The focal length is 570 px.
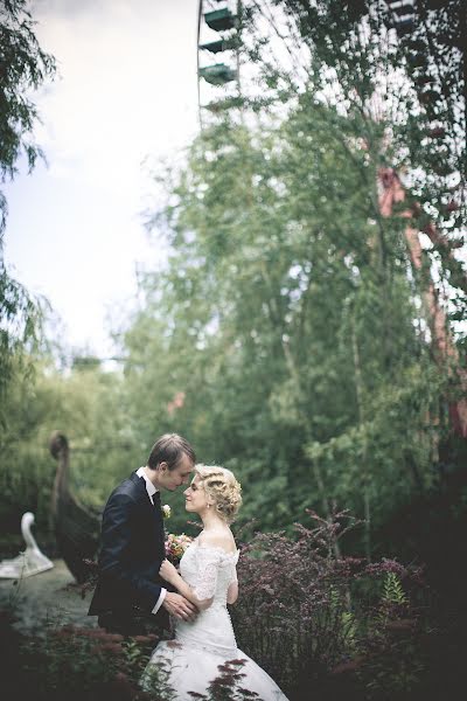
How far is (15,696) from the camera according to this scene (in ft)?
6.67

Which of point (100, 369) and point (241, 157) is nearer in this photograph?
point (241, 157)

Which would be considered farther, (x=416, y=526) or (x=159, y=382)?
(x=159, y=382)

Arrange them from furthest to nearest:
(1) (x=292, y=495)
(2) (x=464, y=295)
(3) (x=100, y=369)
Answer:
1. (3) (x=100, y=369)
2. (1) (x=292, y=495)
3. (2) (x=464, y=295)

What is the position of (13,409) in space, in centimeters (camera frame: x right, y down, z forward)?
(-415, 111, 1082)

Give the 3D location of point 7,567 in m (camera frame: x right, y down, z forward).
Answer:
(-2.93, 2.81, 7.44)

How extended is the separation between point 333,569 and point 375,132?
14.1ft

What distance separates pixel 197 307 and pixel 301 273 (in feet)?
6.66

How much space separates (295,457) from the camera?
382 inches

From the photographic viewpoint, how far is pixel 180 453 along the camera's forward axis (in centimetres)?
300

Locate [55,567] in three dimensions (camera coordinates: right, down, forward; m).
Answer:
(-2.56, 3.12, 8.26)

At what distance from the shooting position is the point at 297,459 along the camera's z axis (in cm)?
975

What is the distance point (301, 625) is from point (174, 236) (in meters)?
8.03

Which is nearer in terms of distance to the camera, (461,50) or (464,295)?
(461,50)

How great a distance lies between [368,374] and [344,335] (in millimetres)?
805

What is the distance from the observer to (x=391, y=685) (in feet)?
8.09

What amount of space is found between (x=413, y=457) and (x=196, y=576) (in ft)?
13.6

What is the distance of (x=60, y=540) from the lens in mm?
6449

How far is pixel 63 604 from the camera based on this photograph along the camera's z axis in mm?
5629

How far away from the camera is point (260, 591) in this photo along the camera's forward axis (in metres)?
3.61

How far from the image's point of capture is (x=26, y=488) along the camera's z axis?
1057 centimetres

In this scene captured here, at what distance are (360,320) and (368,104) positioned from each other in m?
3.09

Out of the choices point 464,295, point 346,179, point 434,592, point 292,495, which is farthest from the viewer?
point 292,495
